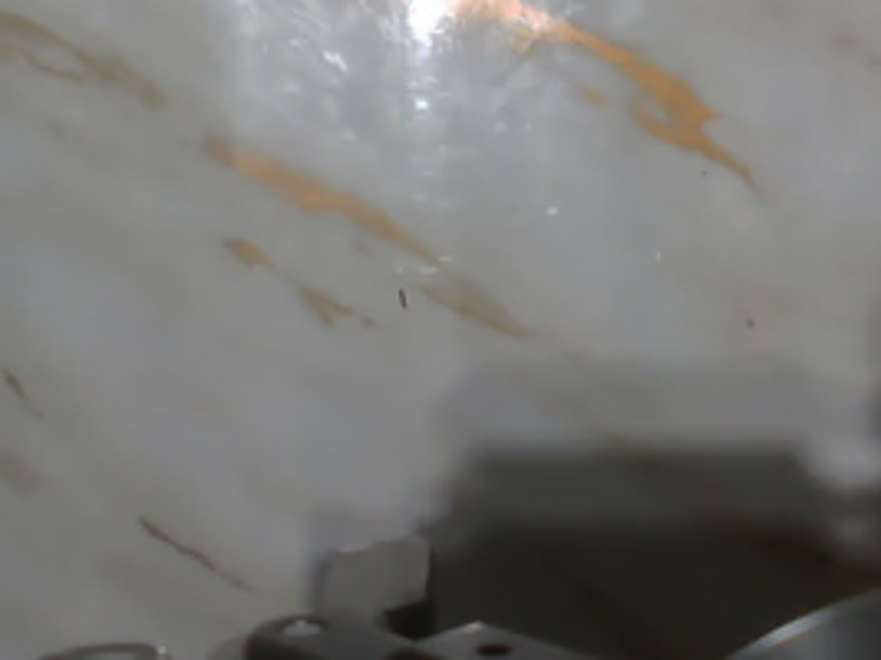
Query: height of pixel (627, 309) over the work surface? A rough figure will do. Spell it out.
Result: Zero centimetres.
